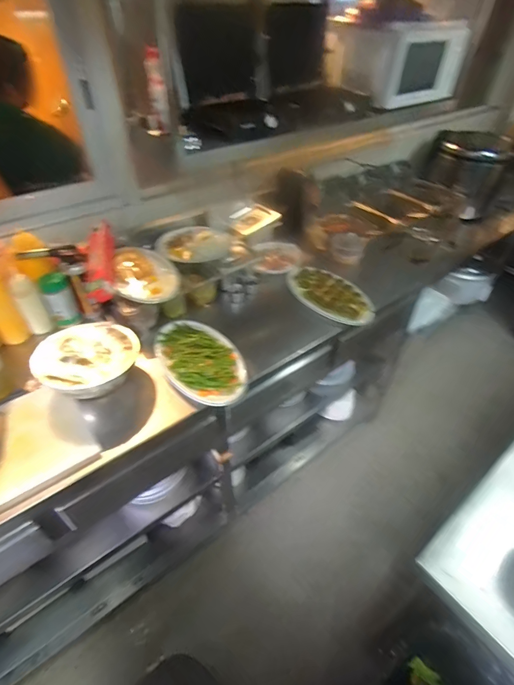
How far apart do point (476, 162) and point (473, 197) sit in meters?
0.17

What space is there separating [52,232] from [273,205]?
0.81 m

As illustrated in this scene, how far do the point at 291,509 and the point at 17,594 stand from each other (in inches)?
41.23

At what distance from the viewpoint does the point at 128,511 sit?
114.2 cm

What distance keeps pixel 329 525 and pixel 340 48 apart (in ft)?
6.35

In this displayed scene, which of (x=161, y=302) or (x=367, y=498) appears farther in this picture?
(x=367, y=498)

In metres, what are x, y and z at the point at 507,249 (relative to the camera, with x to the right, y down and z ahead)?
(1.560, -0.579, 2.310)

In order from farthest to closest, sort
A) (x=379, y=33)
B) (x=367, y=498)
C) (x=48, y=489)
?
(x=367, y=498) > (x=379, y=33) > (x=48, y=489)

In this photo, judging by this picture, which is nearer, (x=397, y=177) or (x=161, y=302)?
(x=161, y=302)

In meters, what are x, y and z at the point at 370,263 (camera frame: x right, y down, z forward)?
(0.419, -0.290, 1.368)

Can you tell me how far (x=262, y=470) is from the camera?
1.60m

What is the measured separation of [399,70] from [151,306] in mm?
1183

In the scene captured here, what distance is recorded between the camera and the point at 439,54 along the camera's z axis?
4.564 ft

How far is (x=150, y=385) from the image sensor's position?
2.985 ft

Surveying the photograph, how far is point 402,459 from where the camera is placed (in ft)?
5.91

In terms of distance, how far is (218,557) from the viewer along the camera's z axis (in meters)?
1.47

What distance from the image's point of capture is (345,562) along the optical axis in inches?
57.30

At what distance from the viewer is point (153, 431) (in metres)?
0.85

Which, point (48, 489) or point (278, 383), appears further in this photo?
point (278, 383)

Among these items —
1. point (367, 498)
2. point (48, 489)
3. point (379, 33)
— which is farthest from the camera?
point (367, 498)

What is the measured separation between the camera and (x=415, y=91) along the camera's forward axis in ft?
4.76

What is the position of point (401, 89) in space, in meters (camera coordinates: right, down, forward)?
(0.529, -0.930, 1.363)

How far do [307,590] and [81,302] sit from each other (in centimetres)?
129.1
